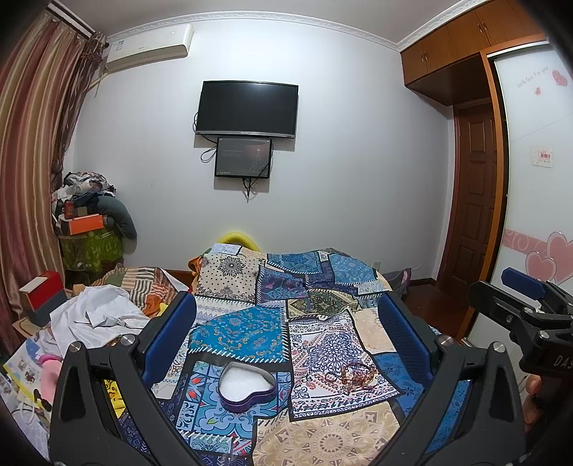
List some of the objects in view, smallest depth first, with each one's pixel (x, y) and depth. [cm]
- purple heart-shaped box: [241, 386]; 30.2 cm
- wall-mounted black television: [226, 107]; 137.0 cm
- small black monitor: [239, 157]; 146.1 cm

